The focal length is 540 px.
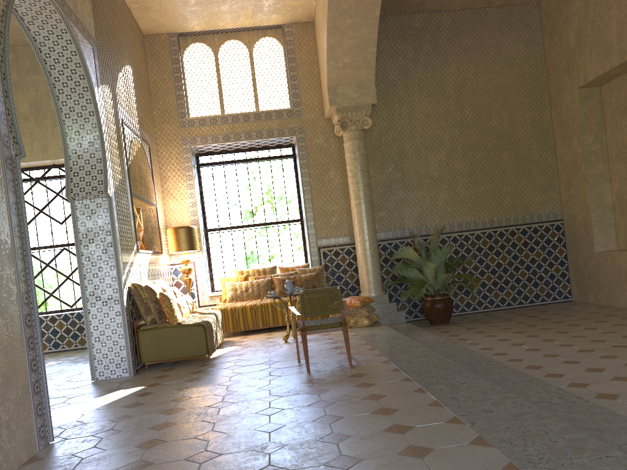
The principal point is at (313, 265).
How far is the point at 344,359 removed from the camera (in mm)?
8653

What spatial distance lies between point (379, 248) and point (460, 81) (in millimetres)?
5103

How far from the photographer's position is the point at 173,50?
14259 millimetres

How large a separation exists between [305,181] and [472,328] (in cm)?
575

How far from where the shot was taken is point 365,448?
15.1 feet

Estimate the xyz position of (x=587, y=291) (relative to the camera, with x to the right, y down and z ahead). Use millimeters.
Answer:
(7259, 698, 14364)

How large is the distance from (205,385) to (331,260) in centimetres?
725

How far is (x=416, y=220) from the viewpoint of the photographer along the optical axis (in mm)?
14797

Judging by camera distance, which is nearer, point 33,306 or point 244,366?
point 33,306

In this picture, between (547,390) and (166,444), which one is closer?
(166,444)

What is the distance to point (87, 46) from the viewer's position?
9.03 meters

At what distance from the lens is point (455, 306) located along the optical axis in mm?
14897

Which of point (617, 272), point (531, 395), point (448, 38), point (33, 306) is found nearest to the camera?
point (33, 306)

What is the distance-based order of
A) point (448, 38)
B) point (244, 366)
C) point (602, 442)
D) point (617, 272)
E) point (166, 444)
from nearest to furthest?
point (602, 442) → point (166, 444) → point (244, 366) → point (617, 272) → point (448, 38)

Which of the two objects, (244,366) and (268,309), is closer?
(244,366)

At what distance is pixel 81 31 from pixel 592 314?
39.2 ft

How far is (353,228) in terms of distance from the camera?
1402 cm

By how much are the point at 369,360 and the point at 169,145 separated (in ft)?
28.9

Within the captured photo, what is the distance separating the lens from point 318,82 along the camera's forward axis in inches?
574

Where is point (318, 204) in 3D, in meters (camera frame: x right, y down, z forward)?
(0.12, -1.63, 14.59)

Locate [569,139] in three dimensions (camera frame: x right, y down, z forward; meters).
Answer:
(6.79, -3.33, 14.40)

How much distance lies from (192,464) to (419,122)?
12206 mm

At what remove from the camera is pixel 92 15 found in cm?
951
